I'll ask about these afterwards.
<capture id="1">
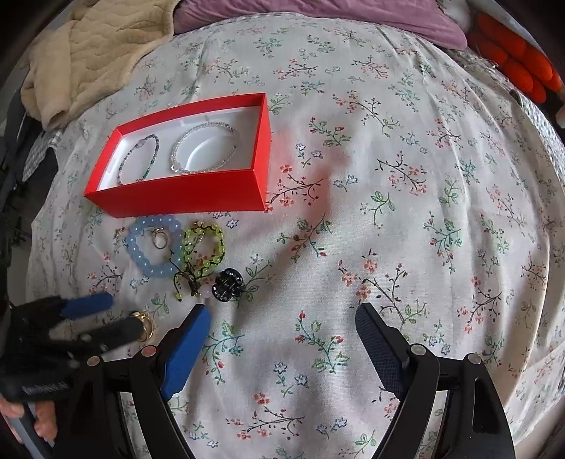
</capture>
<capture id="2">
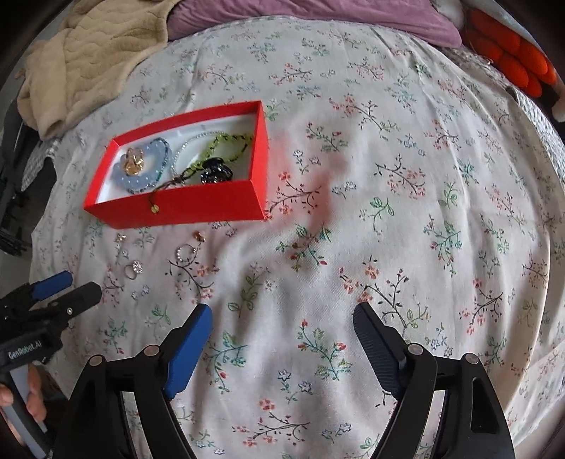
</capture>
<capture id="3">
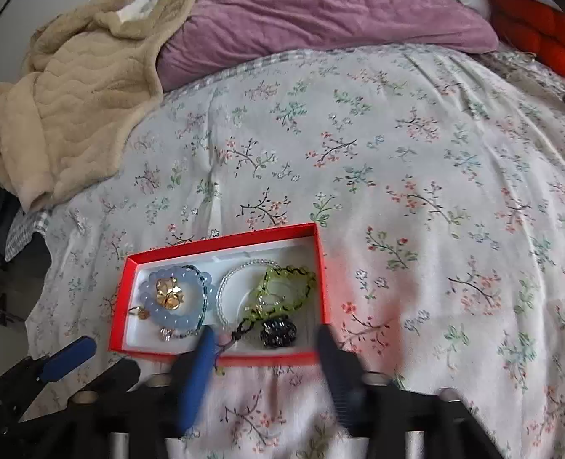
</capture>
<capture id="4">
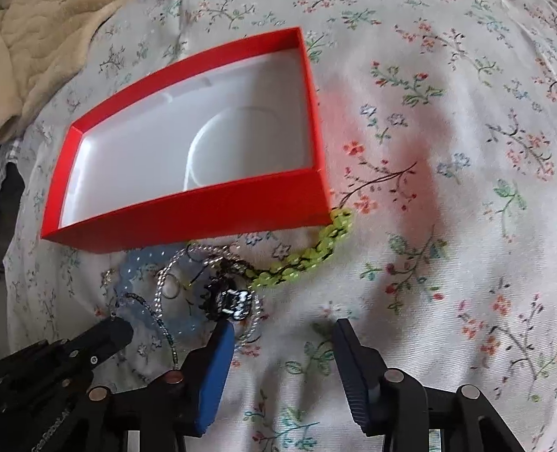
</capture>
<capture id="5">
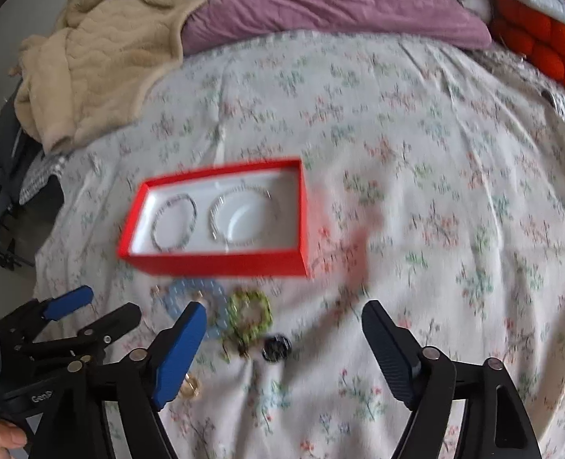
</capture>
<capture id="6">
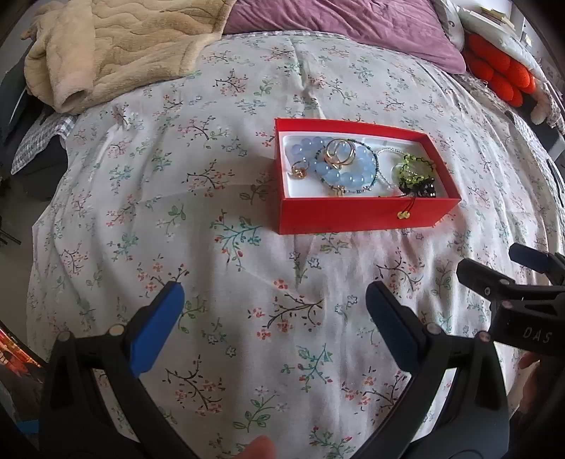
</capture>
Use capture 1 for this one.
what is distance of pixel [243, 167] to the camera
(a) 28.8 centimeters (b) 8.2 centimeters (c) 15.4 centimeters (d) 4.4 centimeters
c
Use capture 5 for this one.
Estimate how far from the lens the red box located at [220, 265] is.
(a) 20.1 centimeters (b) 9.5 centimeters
a
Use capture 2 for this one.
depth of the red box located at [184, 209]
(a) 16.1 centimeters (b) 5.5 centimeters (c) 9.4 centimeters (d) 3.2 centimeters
a
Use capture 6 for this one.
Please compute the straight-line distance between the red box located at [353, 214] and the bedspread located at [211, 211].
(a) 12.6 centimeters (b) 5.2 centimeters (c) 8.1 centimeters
a
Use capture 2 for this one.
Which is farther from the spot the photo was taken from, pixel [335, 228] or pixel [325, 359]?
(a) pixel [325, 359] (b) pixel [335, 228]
b
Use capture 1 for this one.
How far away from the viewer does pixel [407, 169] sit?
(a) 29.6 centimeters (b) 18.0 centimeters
b
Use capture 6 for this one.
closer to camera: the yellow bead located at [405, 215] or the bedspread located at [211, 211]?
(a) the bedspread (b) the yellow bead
b
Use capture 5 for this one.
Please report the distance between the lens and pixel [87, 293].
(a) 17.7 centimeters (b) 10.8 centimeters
a
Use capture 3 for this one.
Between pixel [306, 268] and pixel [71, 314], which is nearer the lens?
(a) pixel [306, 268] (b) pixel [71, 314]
a
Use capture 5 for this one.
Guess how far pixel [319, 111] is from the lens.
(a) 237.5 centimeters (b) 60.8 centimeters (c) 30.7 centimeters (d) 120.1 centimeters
c
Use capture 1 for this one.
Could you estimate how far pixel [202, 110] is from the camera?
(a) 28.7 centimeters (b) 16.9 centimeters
b
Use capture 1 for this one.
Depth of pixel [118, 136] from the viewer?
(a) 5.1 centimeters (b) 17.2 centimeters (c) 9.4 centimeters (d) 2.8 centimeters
b
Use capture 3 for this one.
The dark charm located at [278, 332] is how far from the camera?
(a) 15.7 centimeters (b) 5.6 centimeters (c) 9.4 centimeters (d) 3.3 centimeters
a
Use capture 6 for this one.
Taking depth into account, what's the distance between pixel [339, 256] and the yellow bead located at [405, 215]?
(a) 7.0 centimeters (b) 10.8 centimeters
a
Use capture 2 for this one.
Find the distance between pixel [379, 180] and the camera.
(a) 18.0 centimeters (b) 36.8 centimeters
a
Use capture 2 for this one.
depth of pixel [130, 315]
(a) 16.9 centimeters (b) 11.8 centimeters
a
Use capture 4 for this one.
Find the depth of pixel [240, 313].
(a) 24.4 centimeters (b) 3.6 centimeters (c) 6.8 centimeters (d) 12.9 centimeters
d
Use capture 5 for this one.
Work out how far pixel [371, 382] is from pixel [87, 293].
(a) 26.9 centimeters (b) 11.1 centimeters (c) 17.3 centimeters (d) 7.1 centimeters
a
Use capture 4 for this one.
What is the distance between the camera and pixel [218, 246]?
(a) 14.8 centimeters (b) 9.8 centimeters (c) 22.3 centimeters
a
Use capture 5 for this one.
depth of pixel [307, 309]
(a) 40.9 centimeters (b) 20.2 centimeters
b
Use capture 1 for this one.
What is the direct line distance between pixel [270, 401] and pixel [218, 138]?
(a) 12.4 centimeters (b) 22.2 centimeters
b
